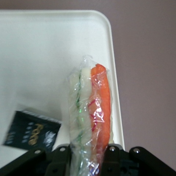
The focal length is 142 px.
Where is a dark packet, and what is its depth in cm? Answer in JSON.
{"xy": [32, 130], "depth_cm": 21.6}
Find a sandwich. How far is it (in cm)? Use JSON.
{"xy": [90, 110], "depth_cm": 13.1}
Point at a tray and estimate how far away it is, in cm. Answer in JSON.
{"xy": [37, 55], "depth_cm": 24.8}
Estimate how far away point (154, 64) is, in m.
0.292
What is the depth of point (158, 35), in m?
0.297
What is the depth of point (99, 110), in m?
0.131
